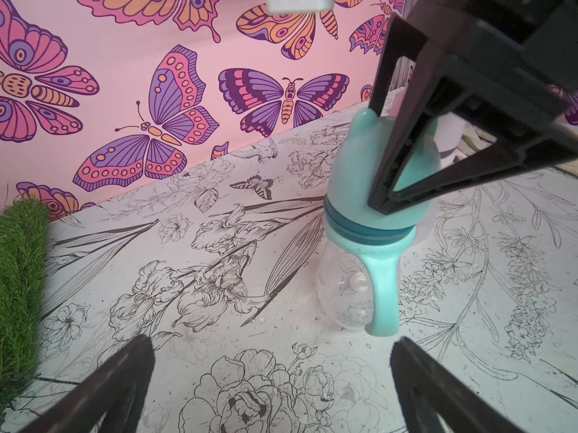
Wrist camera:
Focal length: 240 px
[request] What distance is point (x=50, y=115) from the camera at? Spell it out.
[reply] thirty-eight centimetres
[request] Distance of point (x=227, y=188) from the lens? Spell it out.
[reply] forty-six centimetres
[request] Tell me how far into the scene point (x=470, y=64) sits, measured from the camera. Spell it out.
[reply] eight centimetres
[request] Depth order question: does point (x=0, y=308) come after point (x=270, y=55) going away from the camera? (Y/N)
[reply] N
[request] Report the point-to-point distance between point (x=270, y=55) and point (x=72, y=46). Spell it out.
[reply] thirty-six centimetres
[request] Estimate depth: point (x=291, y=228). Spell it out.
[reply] thirty-seven centimetres
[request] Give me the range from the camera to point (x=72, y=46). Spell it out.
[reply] thirty-six centimetres
